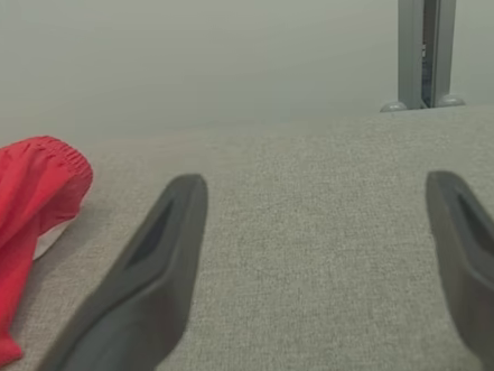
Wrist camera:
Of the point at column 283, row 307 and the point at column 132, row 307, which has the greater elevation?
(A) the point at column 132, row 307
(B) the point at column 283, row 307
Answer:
A
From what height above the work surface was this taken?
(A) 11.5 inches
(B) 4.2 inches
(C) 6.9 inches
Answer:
C
